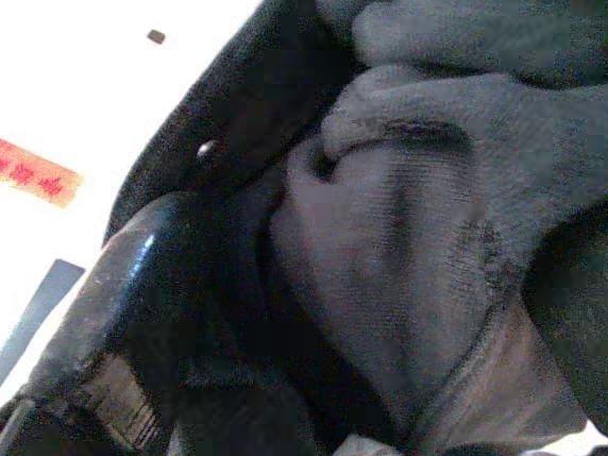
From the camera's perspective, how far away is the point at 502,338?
0.257 feet

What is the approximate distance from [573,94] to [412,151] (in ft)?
0.083

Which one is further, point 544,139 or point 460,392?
point 460,392

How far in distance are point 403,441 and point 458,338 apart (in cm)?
2.8

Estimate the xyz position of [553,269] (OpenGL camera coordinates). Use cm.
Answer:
(4.2, -0.7, -7.0)

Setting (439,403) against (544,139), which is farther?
(439,403)

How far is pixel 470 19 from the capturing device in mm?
73

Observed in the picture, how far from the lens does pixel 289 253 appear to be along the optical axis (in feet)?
0.311

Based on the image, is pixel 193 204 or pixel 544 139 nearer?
pixel 544 139

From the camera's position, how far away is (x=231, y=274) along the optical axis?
102 mm

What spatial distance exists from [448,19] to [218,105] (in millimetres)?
48

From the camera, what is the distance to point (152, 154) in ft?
0.293

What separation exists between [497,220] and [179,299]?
52mm

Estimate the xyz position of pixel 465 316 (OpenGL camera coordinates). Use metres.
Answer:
(0.029, -0.016, -0.077)

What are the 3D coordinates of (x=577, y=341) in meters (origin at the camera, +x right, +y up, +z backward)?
(0.045, -0.019, -0.069)

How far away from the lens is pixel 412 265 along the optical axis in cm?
8.2

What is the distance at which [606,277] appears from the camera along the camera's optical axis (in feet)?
0.206

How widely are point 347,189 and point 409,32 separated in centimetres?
3.2

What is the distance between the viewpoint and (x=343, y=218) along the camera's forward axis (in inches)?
3.32

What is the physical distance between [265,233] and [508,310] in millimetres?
53

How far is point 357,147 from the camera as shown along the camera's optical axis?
8.6cm
